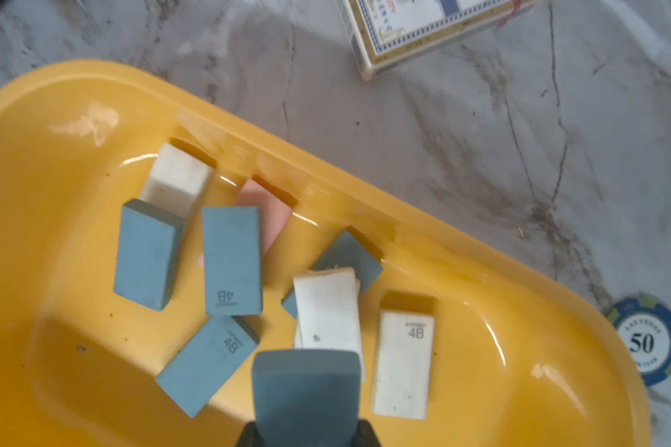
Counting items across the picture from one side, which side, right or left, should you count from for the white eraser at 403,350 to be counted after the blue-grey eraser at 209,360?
Left
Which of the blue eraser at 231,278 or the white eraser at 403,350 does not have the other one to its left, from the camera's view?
The blue eraser
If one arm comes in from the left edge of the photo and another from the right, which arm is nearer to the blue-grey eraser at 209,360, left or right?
Left
